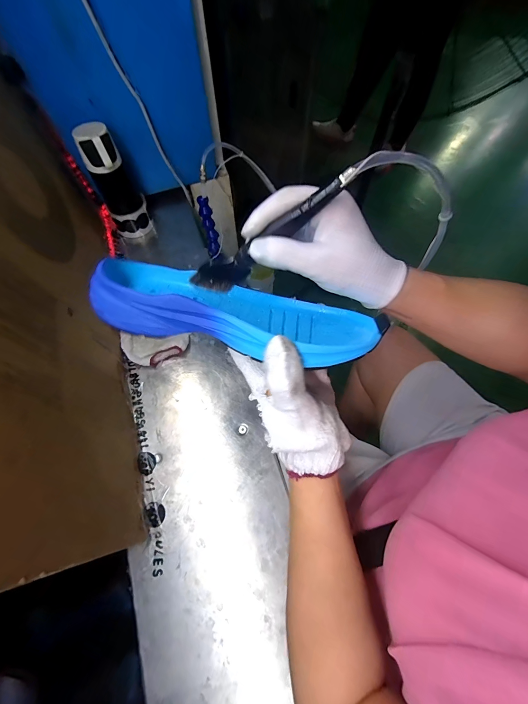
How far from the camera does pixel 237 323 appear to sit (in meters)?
0.230

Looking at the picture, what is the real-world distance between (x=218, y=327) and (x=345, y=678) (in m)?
0.268

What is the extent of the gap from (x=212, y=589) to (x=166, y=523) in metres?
0.105

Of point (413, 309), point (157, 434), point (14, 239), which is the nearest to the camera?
point (413, 309)

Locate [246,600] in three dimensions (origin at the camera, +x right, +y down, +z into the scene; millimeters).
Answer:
(-23, 329, 396)

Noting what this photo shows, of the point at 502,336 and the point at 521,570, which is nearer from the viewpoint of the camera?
the point at 521,570

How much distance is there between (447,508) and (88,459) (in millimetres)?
361

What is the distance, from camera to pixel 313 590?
0.764ft

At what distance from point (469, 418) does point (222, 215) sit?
2.531 ft

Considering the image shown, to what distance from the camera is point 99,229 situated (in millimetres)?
654

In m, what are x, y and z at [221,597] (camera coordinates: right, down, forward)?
(-0.057, 0.325, 0.396)

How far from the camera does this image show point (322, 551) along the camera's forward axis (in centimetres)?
23.8

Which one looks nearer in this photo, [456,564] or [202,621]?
[456,564]

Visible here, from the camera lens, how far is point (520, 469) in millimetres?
213

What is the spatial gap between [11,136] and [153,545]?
0.608 meters

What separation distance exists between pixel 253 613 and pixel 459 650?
308 mm

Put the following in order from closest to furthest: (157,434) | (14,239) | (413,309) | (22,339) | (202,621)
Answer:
(413,309), (22,339), (14,239), (202,621), (157,434)

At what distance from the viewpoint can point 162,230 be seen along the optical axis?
0.723 metres

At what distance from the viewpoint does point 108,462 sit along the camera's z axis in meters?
0.382

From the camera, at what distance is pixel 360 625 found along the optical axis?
9.06 inches

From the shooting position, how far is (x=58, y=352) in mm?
354

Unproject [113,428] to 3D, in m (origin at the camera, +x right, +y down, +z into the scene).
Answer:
(-0.213, 0.109, 0.424)

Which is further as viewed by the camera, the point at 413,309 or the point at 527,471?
the point at 413,309
